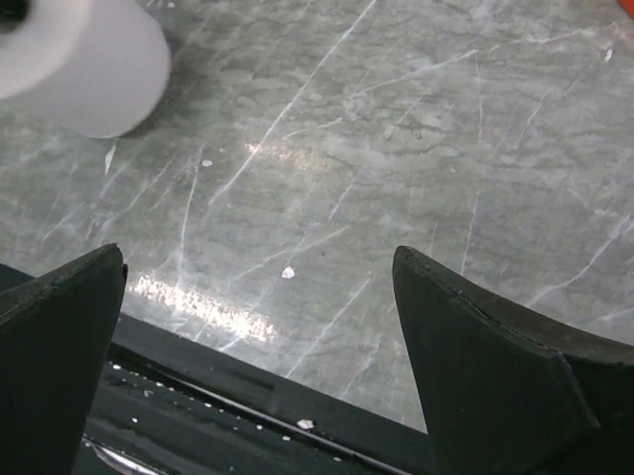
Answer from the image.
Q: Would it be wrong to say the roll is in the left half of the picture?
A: no
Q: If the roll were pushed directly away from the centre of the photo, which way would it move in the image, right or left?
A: left
